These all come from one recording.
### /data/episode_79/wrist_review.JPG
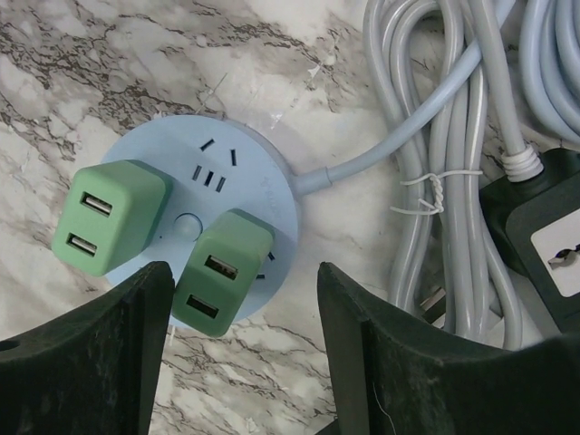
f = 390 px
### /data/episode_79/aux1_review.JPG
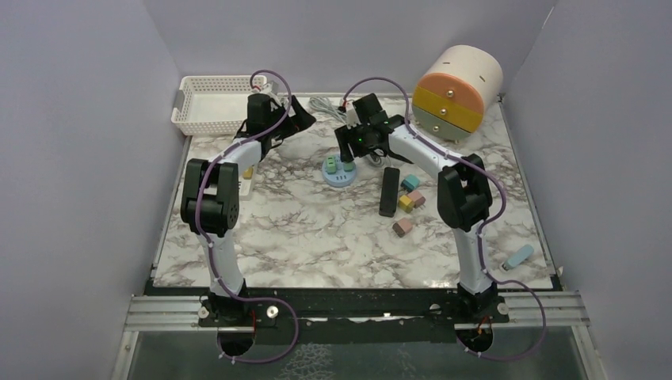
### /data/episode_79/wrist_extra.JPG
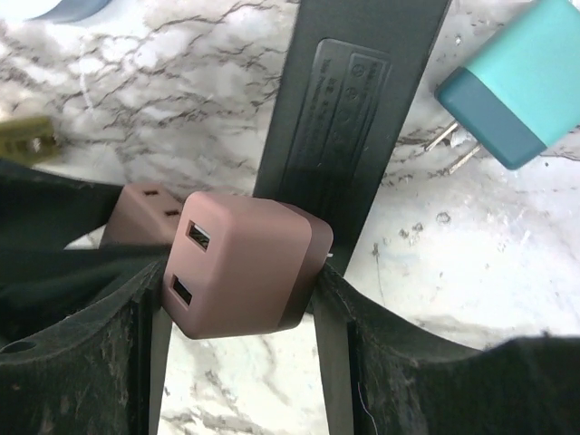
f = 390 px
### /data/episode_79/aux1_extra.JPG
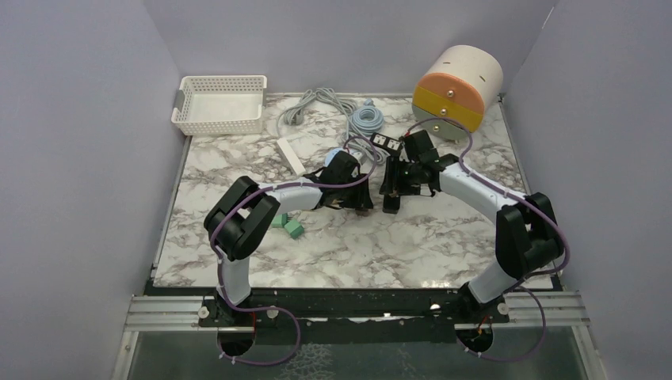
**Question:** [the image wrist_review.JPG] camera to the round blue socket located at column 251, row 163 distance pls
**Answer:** 17.9 centimeters.

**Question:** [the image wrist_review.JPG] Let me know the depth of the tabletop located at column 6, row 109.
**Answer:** 21.3 centimeters.

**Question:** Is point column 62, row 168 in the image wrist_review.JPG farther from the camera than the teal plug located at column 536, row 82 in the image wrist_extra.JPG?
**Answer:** Yes.

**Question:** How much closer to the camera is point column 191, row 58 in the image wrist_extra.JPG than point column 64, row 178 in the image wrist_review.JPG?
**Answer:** 2.9 centimeters.

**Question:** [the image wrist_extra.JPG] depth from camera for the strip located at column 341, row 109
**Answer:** 14.7 centimeters.

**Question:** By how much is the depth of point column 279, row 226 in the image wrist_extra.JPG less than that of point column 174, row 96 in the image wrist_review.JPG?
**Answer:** 9.2 centimeters.

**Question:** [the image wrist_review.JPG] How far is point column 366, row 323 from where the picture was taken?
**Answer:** 8.7 centimeters.

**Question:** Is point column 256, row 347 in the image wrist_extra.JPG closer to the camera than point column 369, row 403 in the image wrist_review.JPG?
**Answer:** No.

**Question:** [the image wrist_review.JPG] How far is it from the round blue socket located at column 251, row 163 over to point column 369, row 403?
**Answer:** 12.2 centimeters.

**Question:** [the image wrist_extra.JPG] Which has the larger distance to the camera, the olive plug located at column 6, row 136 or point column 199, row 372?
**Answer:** Point column 199, row 372.

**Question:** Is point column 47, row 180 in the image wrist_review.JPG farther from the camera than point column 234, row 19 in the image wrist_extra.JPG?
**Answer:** Yes.

